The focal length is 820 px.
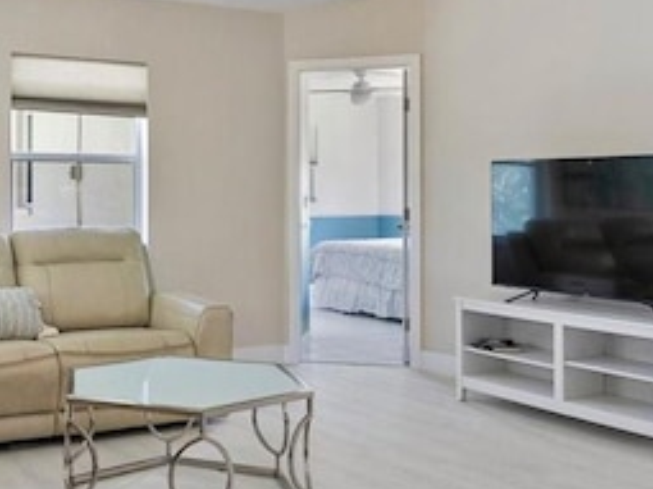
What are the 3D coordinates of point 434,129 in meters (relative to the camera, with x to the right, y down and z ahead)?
(0.68, -0.78, 5.73)

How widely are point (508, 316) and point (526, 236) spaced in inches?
17.8

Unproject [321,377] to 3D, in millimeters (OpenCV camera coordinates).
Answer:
(-63, 852, 5502)

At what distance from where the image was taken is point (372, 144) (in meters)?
10.3

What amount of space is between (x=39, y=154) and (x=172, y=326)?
147 centimetres

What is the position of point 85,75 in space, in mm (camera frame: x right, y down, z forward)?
(-1535, -1083, 5044)

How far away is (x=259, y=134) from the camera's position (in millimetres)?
5819

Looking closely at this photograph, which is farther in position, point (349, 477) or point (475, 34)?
point (475, 34)

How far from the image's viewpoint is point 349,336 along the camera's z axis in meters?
6.92

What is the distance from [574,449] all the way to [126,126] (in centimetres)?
319

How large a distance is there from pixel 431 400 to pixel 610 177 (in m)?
1.58

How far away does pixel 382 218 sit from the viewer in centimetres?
1041

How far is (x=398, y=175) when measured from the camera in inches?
407

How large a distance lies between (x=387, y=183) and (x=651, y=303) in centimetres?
619

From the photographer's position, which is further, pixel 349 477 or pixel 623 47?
pixel 623 47

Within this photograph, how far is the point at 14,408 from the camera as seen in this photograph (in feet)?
12.0

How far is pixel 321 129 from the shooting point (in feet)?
32.7

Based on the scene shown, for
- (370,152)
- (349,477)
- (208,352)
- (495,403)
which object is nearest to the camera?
(349,477)

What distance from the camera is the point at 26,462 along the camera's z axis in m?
3.58

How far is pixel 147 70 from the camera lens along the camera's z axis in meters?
5.29

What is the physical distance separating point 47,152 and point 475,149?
8.92 feet

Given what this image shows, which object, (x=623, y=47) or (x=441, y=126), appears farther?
(x=441, y=126)

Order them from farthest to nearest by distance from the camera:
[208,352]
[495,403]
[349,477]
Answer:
[495,403] > [208,352] > [349,477]
